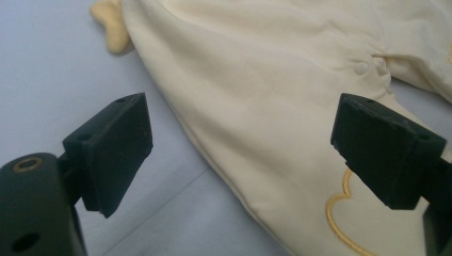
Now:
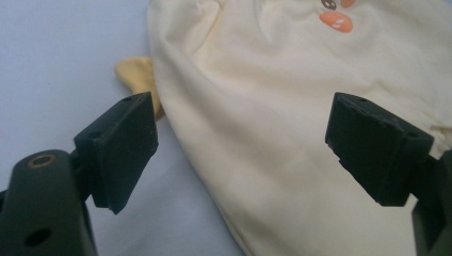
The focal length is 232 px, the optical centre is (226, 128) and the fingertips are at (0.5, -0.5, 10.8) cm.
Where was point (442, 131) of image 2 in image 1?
[386, 59]
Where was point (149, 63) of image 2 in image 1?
[119, 3]
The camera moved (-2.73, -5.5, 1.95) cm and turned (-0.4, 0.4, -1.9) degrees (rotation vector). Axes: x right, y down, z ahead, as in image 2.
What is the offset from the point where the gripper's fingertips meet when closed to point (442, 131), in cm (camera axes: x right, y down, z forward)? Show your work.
Match in image 1: (386, 59)
Lens distortion: small
Corrected for the turn = (386, 59) rotated by (0.4, -0.4, 1.9) degrees = (386, 63)
Disparity in y = 63 - 131 = -68 px
Pixels from centre = 63 - 128 = -65 px
Depth = (focal length * move down - pixels from centre * move ahead) / disparity = (232 * (-5.5) - (-65) * 1.95) / (-68) = (-1276 - (-126.75)) / (-68) = -1149.25 / (-68) = 16.9 cm
Right of the camera: about 15.9 cm
Down from the camera: about 0.3 cm
Offset = (right, down, depth) - fingertips = (15.9, 0.3, 16.9) - (0.5, -0.5, 10.8) = (15.4, 0.8, 6.1) cm
Between the fingers? no
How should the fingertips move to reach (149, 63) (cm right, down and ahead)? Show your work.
Match in image 1: (119, 3)
Lens distortion: small
Corrected for the turn = (119, 3) rotated by (0.4, -0.4, 1.9) degrees = (121, -3)
Disparity in y = -3 - 63 = -66 px
Pixels from centre = -3 - 128 = -131 px
Depth = (focal length * move down - pixels from centre * move ahead) / disparity = (232 * (-5.5) - (-131) * 1.95) / (-66) = (-1276 - (-255.45)) / (-66) = -1020.55 / (-66) = 15.5 cm
Right of the camera = (x - centre x) * depth / focal length = (149 - 226) * 15.5 / 232 = -5.1 cm
Down from the camera = (y - centre y) * depth / focal length = (63 - 128) * 15.5 / 232 = -4.3 cm
Offset = (right, down, depth) - fingertips = (-5.1, -4.3, 15.5) - (0.5, -0.5, 10.8) = (-5.6, -3.8, 4.7) cm
Between the fingers? no
